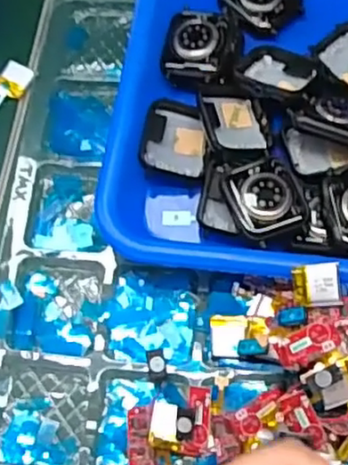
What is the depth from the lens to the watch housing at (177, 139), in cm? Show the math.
Opposite edges: (173, 101), (173, 174)
Physical size parallel to the image plane ≈ 3.8 cm
Apparent size = 174 − 101 = 73 px
Focal length ≈ 640 px
Distance from the camera = focal length × physical size / apparent size = 640 × 3.8 / 73 = 33.3 cm
